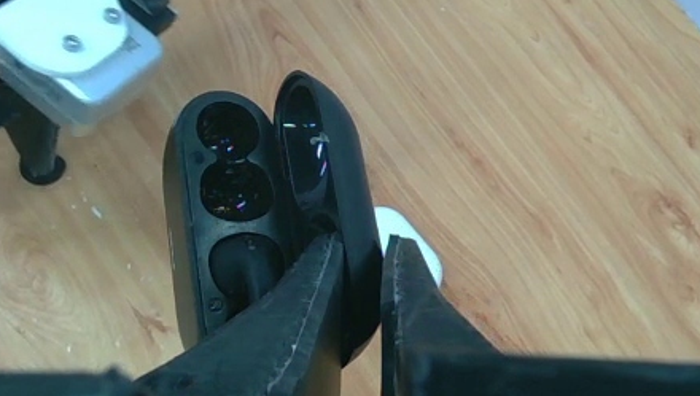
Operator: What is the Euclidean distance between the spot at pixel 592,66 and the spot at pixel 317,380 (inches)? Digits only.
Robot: 20.2
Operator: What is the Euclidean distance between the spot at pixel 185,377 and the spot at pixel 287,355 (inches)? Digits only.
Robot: 0.5
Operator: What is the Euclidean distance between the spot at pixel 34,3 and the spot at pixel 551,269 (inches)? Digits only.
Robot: 14.2
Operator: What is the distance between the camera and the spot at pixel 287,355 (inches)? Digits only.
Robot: 3.3
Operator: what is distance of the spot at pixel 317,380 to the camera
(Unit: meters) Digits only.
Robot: 0.077
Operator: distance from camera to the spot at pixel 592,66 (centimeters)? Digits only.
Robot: 53.3
